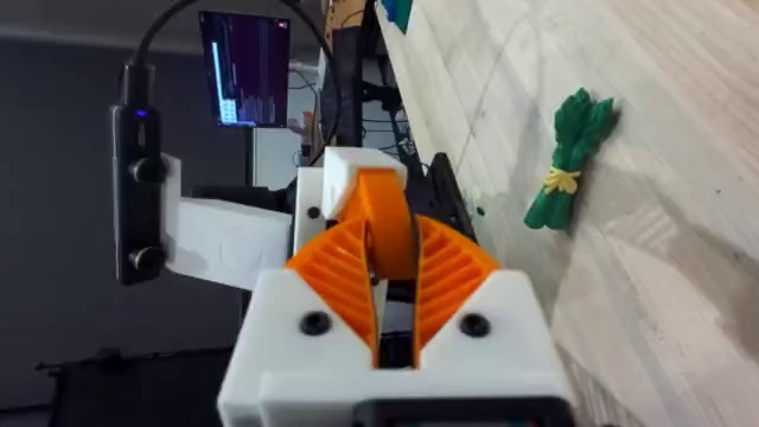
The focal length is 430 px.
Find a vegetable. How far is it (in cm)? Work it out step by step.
Pixel: (569, 159)
Endpoints: (535, 227), (593, 99)
Size in pixels = sqrt((593 - 535)**2 + (227 - 99)**2) = 141 px
Real size ~ 9.7 cm
Distance from the camera = focal length * real size / size in pixels = 430 * 9.7 / 141 = 29.6 cm
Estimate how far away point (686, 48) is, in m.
0.23
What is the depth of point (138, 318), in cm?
186.9
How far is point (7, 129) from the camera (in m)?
2.01
